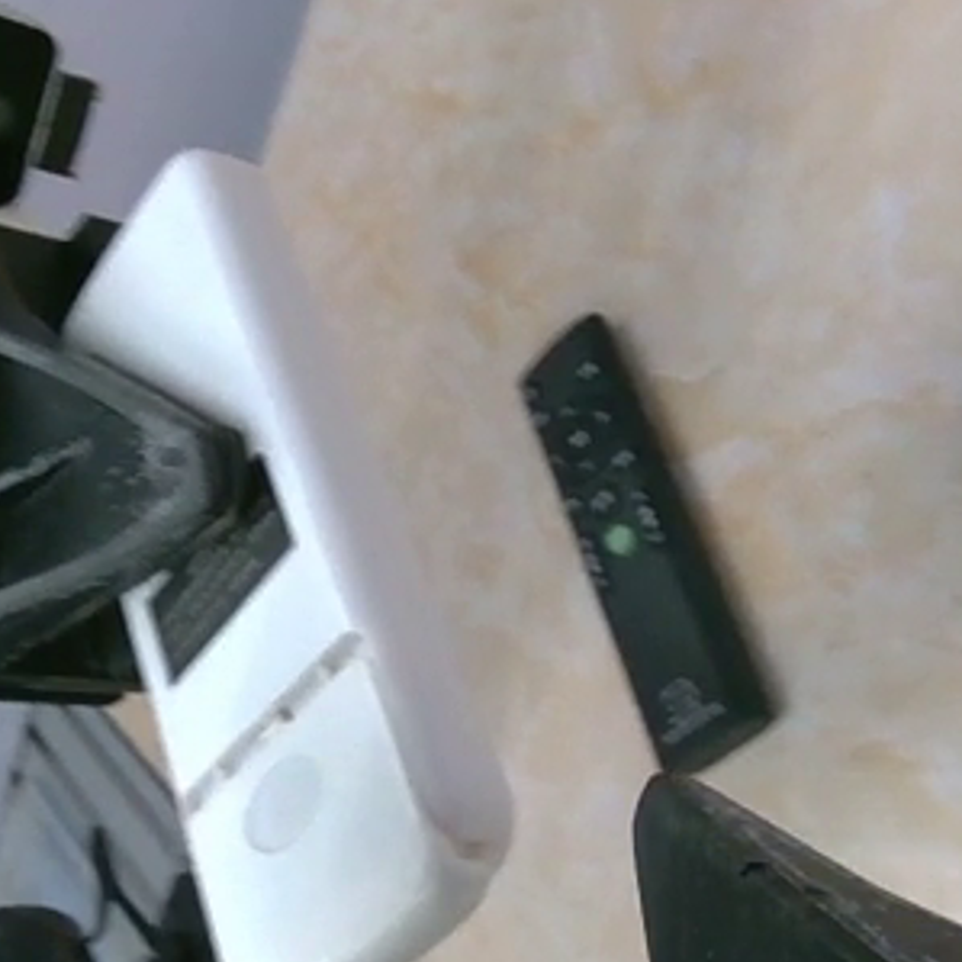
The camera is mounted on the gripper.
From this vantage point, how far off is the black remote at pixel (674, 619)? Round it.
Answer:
I'd say 0.40 m.
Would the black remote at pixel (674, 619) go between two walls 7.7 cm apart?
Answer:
yep
